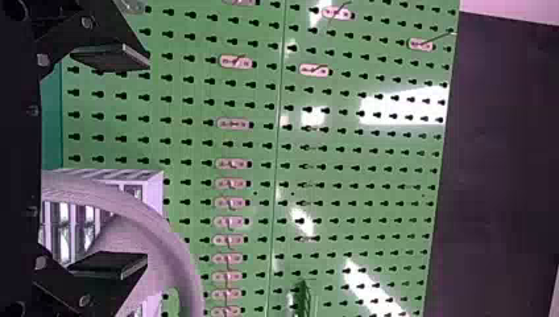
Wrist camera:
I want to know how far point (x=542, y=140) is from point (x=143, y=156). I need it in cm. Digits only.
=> 123.1
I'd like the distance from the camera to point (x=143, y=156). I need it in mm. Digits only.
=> 660
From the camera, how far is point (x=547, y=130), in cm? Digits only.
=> 94.0
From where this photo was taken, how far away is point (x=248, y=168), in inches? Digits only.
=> 28.0
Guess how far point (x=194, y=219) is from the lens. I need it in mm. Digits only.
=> 700
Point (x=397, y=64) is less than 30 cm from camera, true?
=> No.
